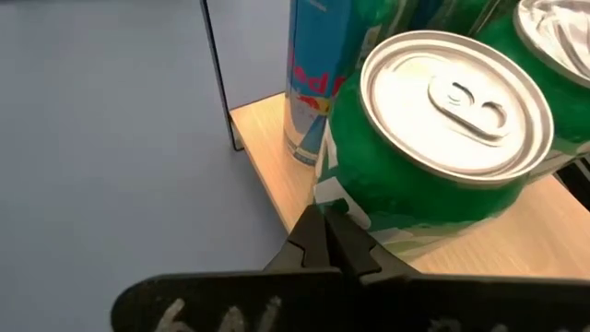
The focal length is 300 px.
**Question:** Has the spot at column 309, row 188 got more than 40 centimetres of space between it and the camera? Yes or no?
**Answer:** No.

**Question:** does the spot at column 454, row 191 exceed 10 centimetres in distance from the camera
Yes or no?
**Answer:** No.

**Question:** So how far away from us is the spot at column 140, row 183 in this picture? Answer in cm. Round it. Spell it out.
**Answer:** Twenty-four centimetres.

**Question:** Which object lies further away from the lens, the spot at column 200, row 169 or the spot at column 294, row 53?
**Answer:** The spot at column 200, row 169.

